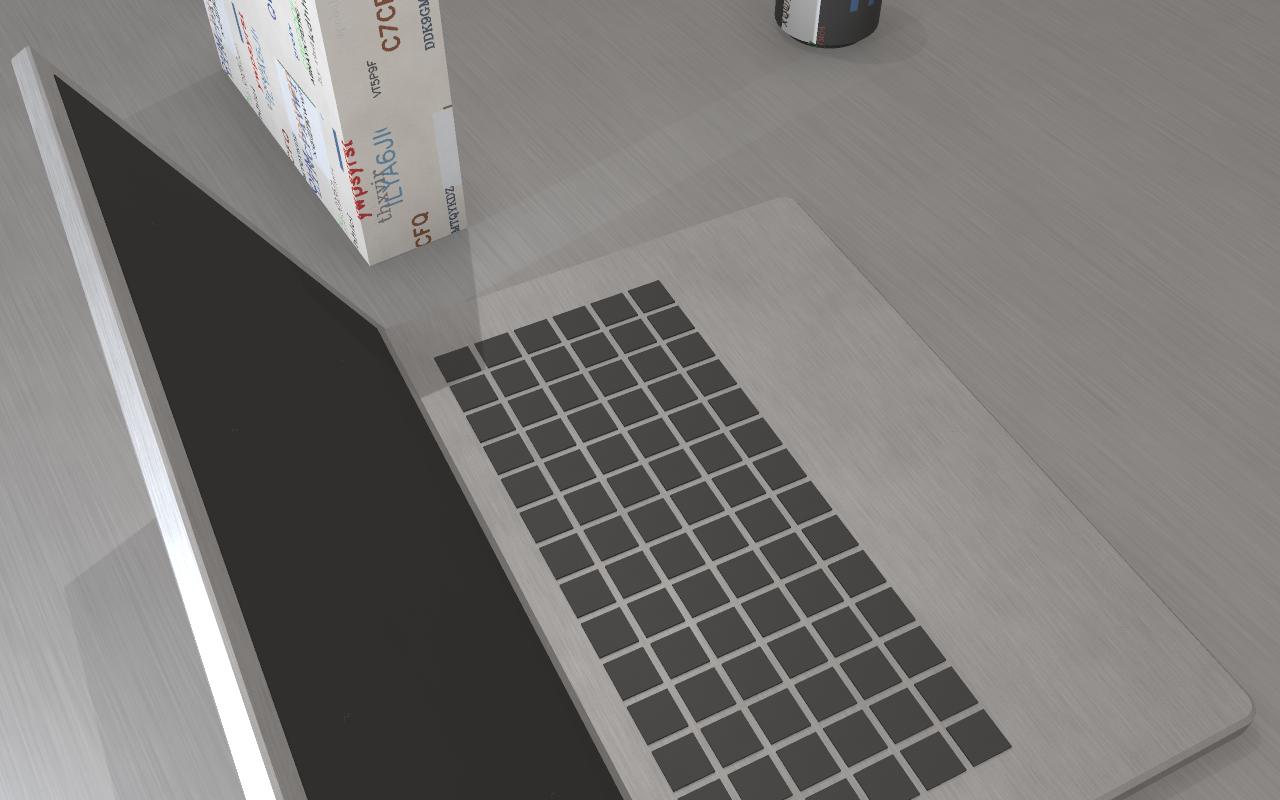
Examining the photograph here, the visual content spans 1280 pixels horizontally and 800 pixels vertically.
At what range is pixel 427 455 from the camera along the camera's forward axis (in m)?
0.499

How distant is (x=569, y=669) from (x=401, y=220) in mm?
254

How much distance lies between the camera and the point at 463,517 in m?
0.484

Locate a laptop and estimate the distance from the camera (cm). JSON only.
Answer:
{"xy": [607, 523], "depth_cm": 50.6}

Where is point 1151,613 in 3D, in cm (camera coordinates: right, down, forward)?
(19.0, 7.9, 47.9)

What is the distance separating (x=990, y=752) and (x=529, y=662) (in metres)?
0.160

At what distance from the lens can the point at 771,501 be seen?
51.3 cm

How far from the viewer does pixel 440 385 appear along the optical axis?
1.826 feet

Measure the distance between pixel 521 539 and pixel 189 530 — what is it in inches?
8.59

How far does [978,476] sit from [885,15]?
36.3 cm

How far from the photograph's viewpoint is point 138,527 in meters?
0.521

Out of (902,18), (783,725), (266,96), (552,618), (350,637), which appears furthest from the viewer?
(902,18)

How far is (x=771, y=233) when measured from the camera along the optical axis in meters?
0.623

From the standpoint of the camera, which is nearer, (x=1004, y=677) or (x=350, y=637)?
(x=350, y=637)

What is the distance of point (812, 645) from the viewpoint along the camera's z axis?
469 mm

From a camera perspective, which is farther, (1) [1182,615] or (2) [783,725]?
(1) [1182,615]

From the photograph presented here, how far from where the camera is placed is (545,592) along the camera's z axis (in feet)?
1.593

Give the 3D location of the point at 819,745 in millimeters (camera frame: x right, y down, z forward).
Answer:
(61, 118, 443)
